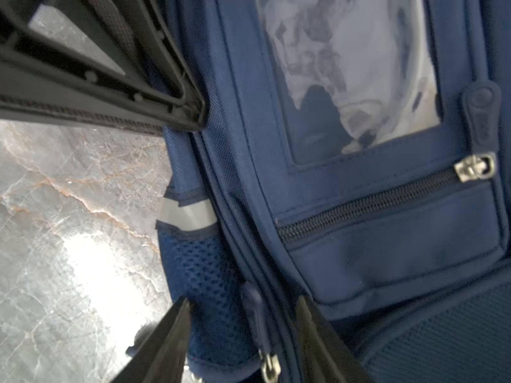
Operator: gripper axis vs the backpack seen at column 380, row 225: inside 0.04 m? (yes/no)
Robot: No.
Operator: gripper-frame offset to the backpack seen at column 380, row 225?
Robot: Right by 0.072 m; up by 0.022 m; forward by 0.029 m.
